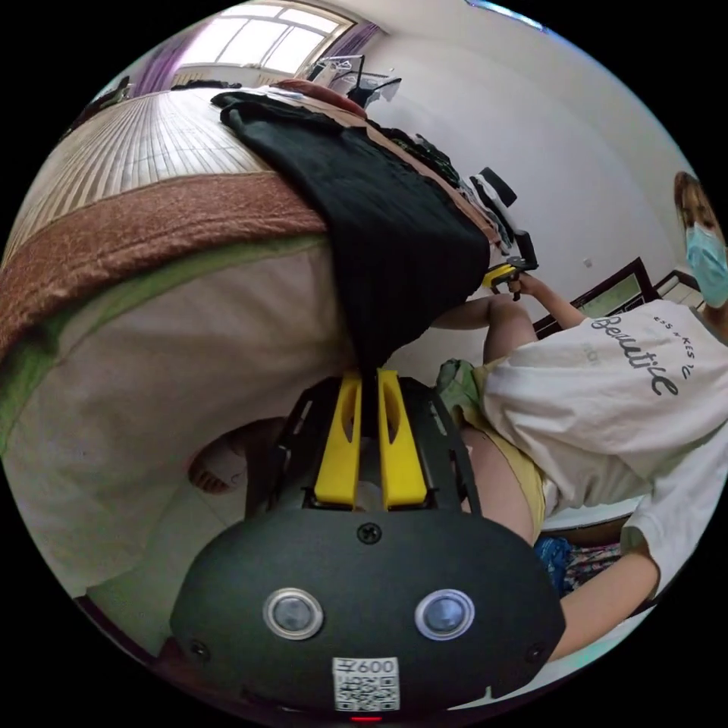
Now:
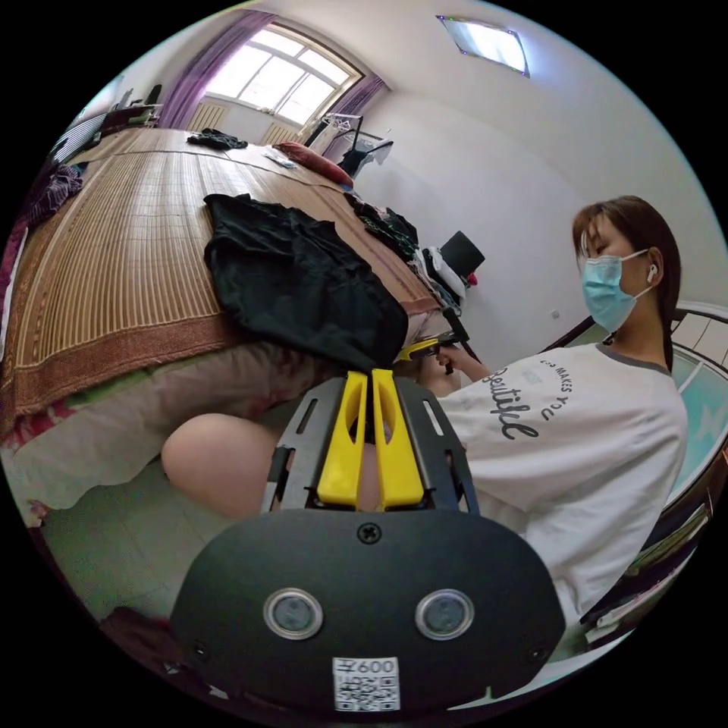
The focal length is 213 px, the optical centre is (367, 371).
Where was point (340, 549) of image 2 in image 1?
on the gripper
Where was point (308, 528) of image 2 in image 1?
on the gripper
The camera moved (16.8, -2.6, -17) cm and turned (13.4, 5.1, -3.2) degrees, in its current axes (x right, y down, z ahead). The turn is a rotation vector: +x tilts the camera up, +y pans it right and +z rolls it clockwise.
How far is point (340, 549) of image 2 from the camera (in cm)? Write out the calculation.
Same point in image 1: it moves with the camera, so can't triangulate
Estimated depth ≈ 4.3 cm
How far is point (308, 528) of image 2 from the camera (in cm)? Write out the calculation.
Same point in image 1: it moves with the camera, so can't triangulate
Estimated depth ≈ 4.7 cm
